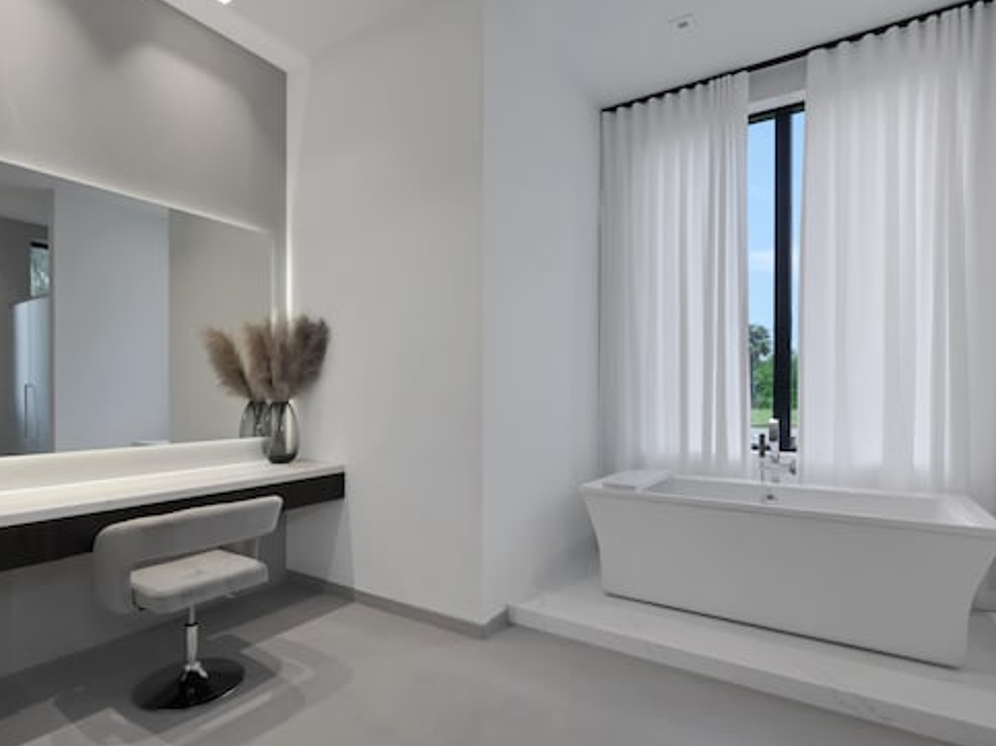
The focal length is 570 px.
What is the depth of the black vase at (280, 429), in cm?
324.6
